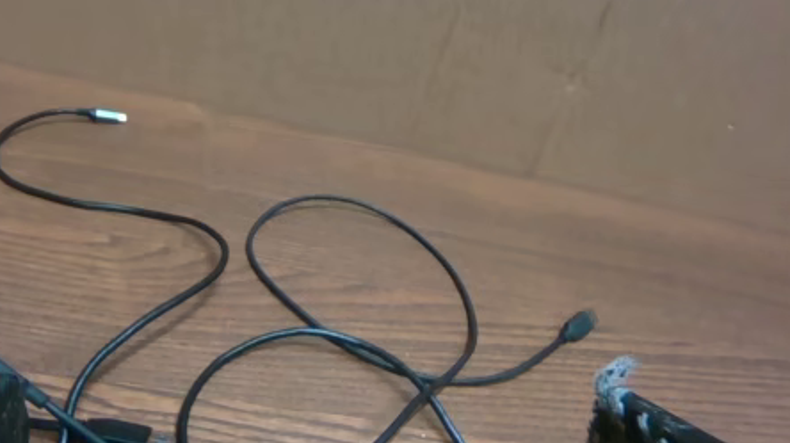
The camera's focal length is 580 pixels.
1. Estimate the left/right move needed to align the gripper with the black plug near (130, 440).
Left 0.081 metres
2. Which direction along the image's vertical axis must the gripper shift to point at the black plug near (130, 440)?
Down
